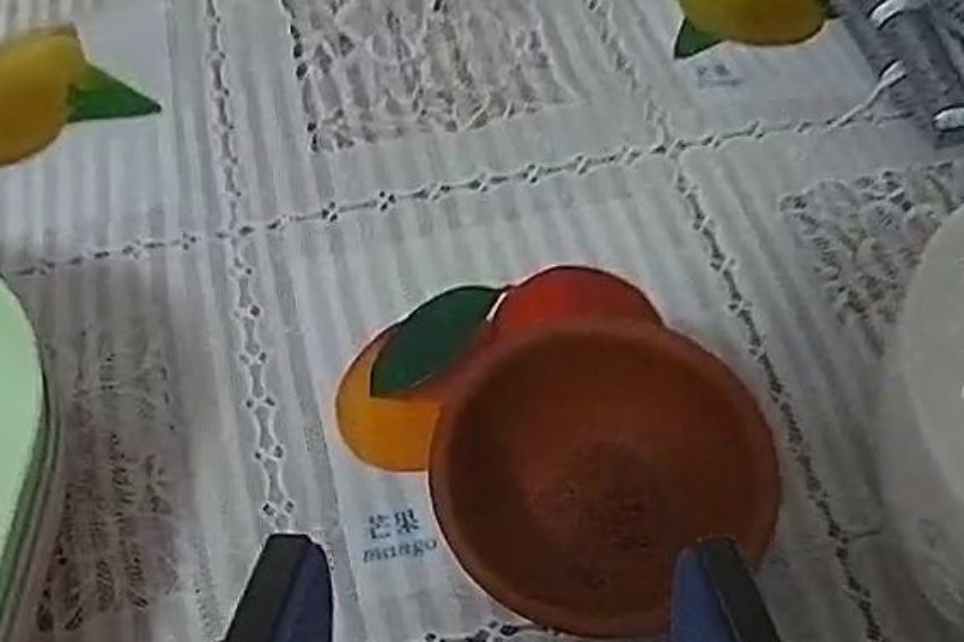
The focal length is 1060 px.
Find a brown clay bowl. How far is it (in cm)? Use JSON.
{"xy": [588, 449], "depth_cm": 23.4}
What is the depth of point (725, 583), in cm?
10.4
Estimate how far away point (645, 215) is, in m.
0.283
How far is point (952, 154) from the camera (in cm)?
29.7
